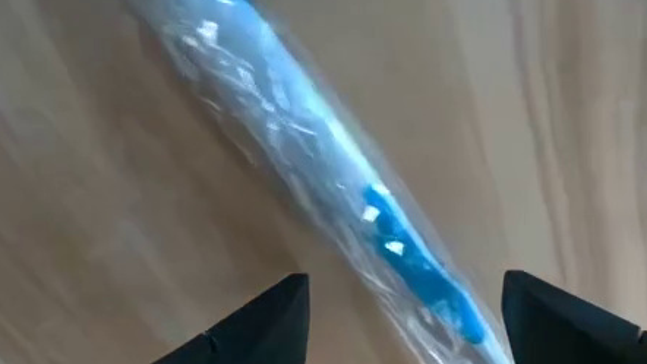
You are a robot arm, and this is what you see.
the blue toothbrush at (x=416, y=263) forward distance from tips along the approach axis (cm) = 0.8
